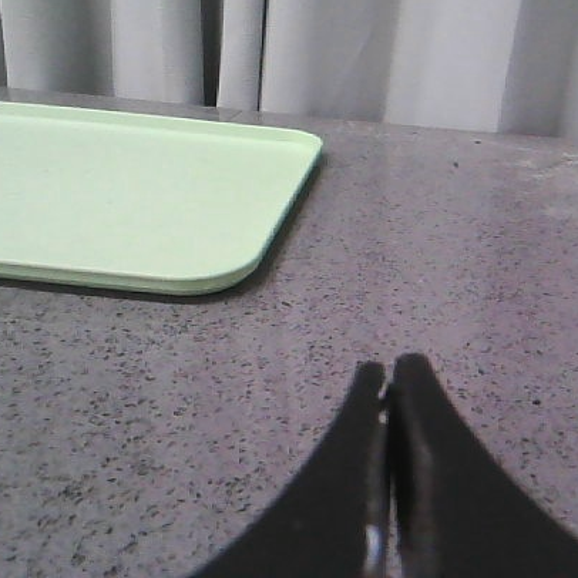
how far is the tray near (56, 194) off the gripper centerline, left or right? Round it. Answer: left by 8 inches
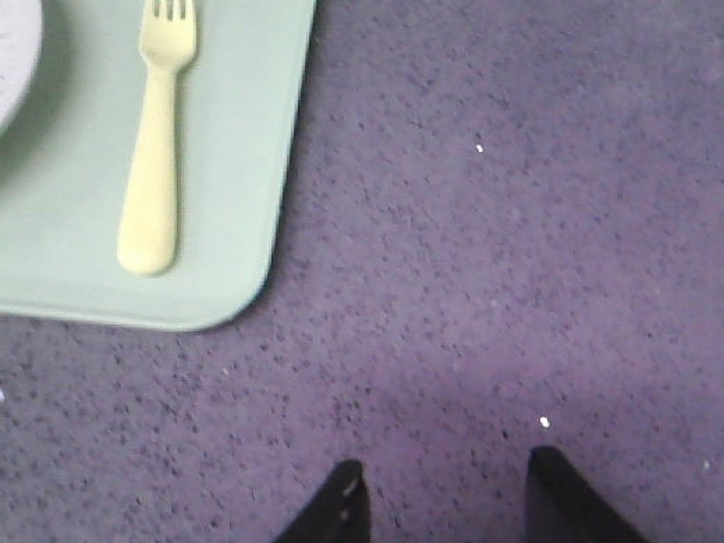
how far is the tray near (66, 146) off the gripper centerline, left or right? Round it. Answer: left by 7 inches
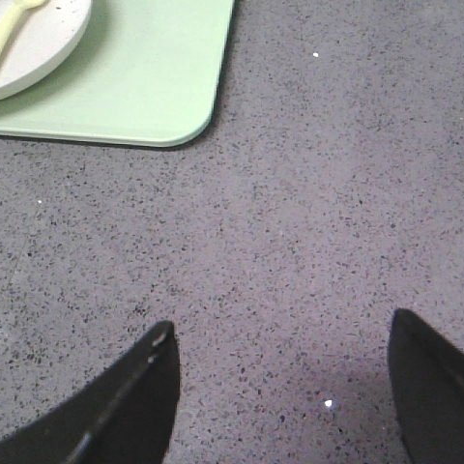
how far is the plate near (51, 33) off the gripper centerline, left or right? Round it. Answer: left by 8 inches
